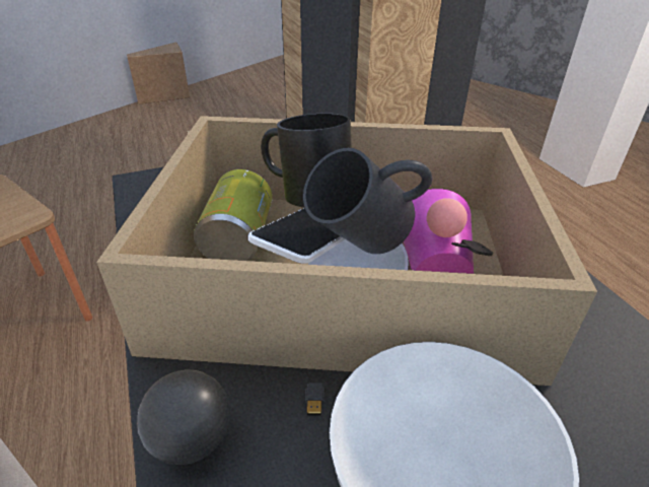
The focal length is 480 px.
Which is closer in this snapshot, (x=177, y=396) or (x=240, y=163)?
(x=177, y=396)

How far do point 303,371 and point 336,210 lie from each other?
162 millimetres

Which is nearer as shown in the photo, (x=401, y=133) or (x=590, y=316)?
(x=590, y=316)

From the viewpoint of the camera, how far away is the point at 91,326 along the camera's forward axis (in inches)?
68.38

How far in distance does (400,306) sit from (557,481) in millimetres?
162

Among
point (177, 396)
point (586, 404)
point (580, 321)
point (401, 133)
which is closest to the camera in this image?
point (177, 396)

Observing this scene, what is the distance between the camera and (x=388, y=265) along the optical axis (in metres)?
0.54

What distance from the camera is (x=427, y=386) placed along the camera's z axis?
406 millimetres

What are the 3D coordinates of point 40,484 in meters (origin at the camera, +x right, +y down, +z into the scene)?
(-0.769, 0.651, 1.288)

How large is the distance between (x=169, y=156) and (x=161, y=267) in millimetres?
2560

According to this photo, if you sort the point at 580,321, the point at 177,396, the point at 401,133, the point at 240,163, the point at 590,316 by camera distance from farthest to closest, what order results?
1. the point at 240,163
2. the point at 401,133
3. the point at 590,316
4. the point at 580,321
5. the point at 177,396

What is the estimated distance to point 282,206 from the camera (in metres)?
0.67

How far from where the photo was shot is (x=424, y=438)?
1.296 ft

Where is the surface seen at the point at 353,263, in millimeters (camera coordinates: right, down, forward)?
(34, 23, 552)

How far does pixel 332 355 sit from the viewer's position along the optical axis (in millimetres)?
441

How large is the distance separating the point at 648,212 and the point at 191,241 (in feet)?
8.19

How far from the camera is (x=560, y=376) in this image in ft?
1.48

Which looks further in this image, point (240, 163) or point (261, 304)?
point (240, 163)

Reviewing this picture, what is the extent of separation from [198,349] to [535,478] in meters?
0.30

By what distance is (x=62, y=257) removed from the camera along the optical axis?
157.2 centimetres

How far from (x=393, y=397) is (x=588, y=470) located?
16.2 centimetres

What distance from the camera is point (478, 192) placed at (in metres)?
0.65

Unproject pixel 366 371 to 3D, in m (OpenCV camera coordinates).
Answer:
(0.034, 0.102, 0.380)
